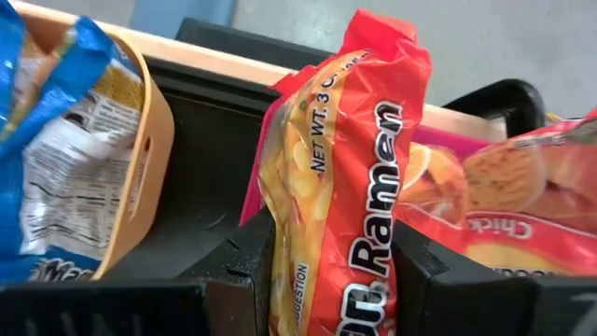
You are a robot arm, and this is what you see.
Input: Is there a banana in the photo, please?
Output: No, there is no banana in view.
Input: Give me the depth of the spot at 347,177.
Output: Depth: 0.068 meters.
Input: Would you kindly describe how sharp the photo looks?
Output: Slightly soft and blurry
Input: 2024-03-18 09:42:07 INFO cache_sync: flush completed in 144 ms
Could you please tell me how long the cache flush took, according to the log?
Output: 144 ms
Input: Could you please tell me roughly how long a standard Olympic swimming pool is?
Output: A standard Olympic swimming pool is 50 metres long.
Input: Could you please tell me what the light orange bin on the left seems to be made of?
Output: It seems to be made of plastic.
